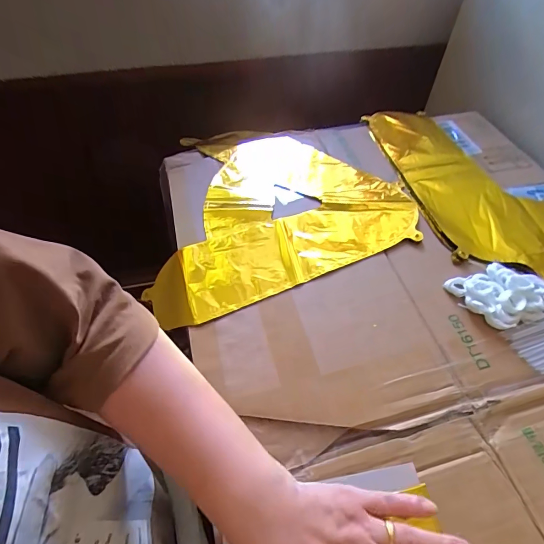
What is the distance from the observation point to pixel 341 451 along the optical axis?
32.0cm

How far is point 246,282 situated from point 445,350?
0.23 m

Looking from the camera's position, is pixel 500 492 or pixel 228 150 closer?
pixel 500 492

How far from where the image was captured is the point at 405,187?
1.783 ft

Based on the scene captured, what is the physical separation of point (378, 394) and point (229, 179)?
0.37 meters

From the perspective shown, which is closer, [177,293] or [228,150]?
[177,293]

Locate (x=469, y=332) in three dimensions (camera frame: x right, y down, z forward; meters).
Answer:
(0.215, 0.066, 0.392)

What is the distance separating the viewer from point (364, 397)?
0.34 metres

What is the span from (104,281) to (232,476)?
16.7cm

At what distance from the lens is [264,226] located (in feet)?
1.57

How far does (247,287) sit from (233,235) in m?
0.09

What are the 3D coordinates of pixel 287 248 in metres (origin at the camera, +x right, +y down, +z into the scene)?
(0.020, -0.030, 0.459)

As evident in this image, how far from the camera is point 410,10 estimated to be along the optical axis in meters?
0.81

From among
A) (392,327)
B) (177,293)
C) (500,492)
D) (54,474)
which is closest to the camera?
(54,474)

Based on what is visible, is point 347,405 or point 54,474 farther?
point 347,405

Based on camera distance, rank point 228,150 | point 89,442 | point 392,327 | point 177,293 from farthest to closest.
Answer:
point 228,150, point 177,293, point 392,327, point 89,442

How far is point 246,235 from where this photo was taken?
469mm

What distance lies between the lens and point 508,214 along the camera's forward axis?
19.62 inches

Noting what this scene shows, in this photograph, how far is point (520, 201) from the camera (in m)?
0.53

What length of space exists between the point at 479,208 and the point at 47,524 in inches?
22.53

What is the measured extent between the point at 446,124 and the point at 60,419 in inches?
28.54

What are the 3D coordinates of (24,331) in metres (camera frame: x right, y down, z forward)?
(-0.154, 0.037, 0.224)

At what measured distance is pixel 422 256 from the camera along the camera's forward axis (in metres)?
0.46
